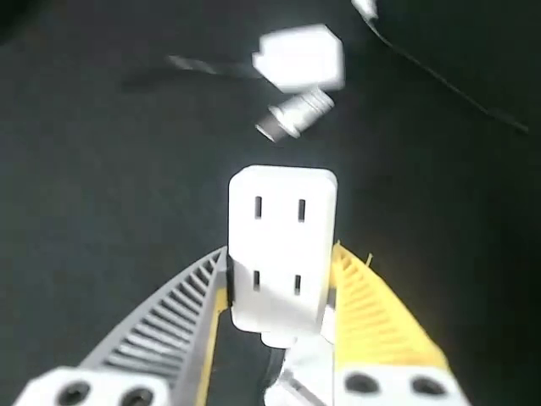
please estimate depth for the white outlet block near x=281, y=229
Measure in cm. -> Close to 12.3 cm.
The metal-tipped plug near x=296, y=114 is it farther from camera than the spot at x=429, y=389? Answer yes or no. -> yes
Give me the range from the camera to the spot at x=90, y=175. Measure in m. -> Close to 0.336 m.
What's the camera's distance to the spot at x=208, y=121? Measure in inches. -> Somewhere near 12.3 in.
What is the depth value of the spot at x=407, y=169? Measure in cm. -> The spot at x=407, y=169 sits about 27.5 cm away.
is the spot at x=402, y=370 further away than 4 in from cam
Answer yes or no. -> no
